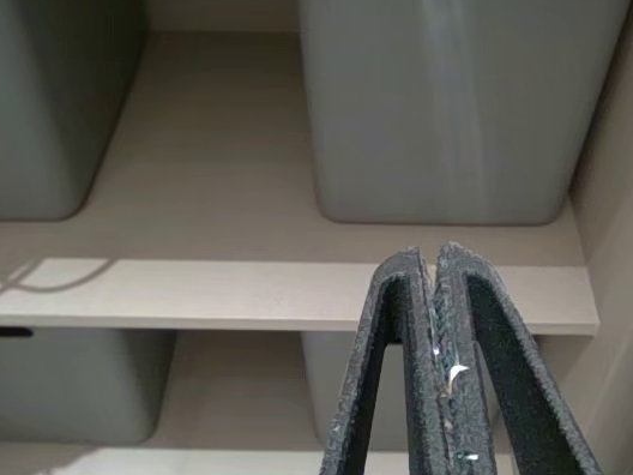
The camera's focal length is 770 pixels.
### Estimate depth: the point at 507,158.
About 0.659 metres

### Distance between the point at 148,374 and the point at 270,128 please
About 0.362 metres

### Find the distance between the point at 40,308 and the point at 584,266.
About 0.475 metres

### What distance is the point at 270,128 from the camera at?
About 0.841 metres

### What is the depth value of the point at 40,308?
About 0.678 metres

